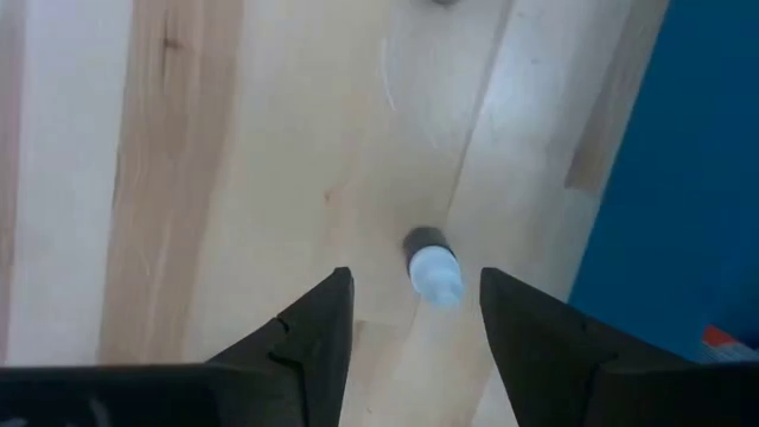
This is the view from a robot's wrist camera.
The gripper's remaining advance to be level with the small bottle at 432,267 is 2.0 cm.
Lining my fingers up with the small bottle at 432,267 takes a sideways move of 0.7 cm to the right.
